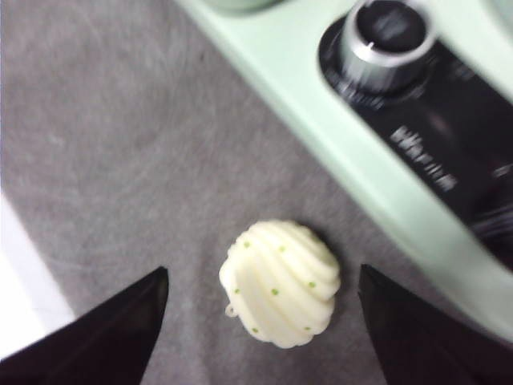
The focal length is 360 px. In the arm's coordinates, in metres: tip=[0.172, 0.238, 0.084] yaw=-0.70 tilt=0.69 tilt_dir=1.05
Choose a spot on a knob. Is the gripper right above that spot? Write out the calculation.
Knob: pixel (387, 40)
Going straight down, the gripper lands at: (275, 283)
Offset right in the image ≈ 0.045 m
Offset up in the image ≈ 0.083 m
Image right, in the arm's axes = (cos(yaw), sin(yaw)) = (cos(-0.70), sin(-0.70)) = (0.765, -0.644)
Image up, in the arm's axes = (-sin(yaw), cos(yaw)) = (0.644, 0.765)
Move = offset right · image right + offset up · image up = 0.045 · (0.765, -0.644) + 0.083 · (0.644, 0.765) = (0.088, 0.035) m
Target = tip + move = (0.172, 0.238) + (0.088, 0.035) = (0.260, 0.273) m
Length of the move = √(0.088² + 0.035²) = 0.095 m
Lined up (within 0.02 m)? 0.095 ≥ 0.02, so no
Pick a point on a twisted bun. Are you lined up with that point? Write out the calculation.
Twisted bun: pixel (280, 282)
Going straight down, the gripper lands at: (275, 283)
Offset right in the image ≈ 0.002 m
Offset up in the image ≈ 0.001 m
Image right, in the arm's axes = (cos(yaw), sin(yaw)) = (cos(-0.70), sin(-0.70)) = (0.765, -0.644)
Image up, in the arm's axes = (-sin(yaw), cos(yaw)) = (0.644, 0.765)
Move = offset right · image right + offset up · image up = 0.002 · (0.765, -0.644) + 0.001 · (0.644, 0.765) = (0.002, -0.001) m
Target = tip + move = (0.172, 0.238) + (0.002, -0.001) = (0.174, 0.237) m
Length of the move = √(0.002² + (-0.001)²) = 0.002 m
Lined up (within 0.02 m)? 0.002 < 0.02, so yes
